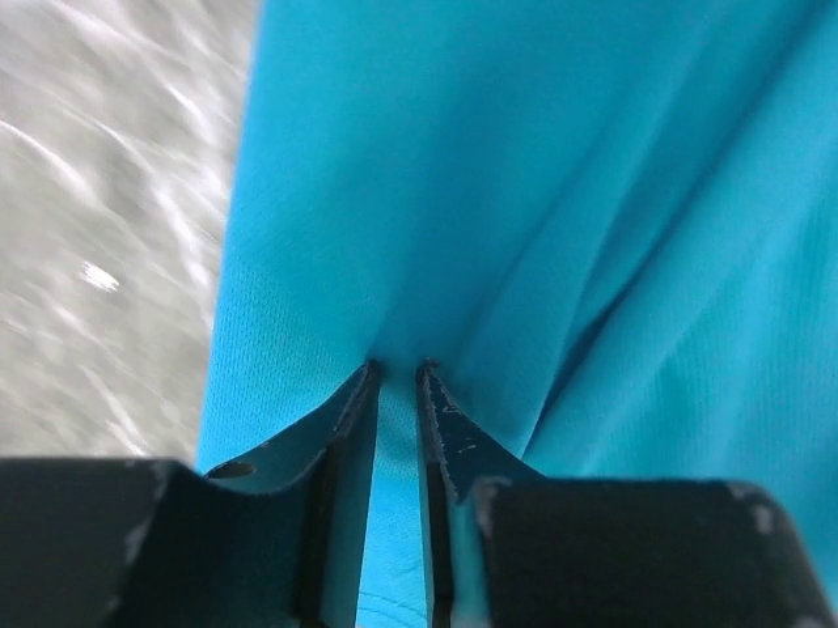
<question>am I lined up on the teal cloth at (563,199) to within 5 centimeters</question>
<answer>No.</answer>
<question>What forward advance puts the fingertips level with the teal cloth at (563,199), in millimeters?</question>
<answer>21</answer>
